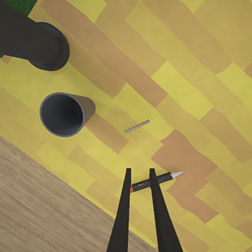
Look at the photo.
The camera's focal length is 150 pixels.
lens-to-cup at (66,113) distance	32.6 cm
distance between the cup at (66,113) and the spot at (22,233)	167.4 cm
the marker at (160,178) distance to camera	36.7 cm
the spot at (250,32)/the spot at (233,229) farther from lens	The spot at (233,229)
